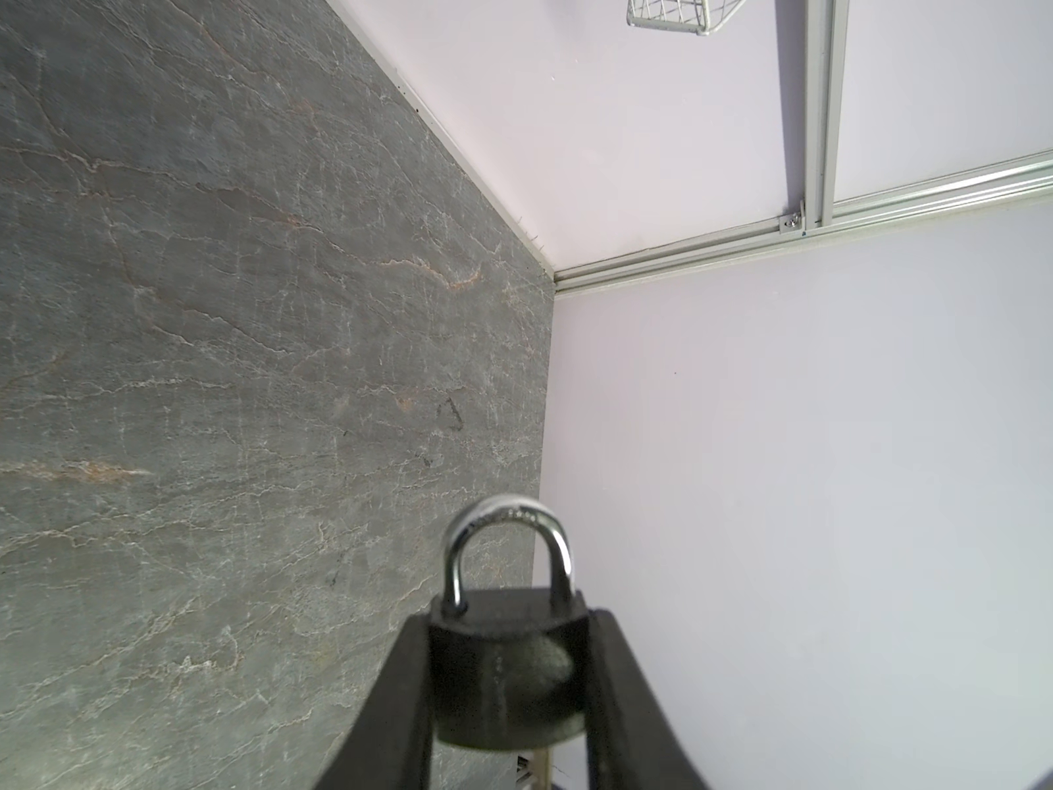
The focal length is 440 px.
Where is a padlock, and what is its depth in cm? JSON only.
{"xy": [507, 637], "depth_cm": 7.9}
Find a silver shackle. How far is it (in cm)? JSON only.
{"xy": [498, 508], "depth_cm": 8.3}
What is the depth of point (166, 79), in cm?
29.0
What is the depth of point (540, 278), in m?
0.736
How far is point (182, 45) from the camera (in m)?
0.299
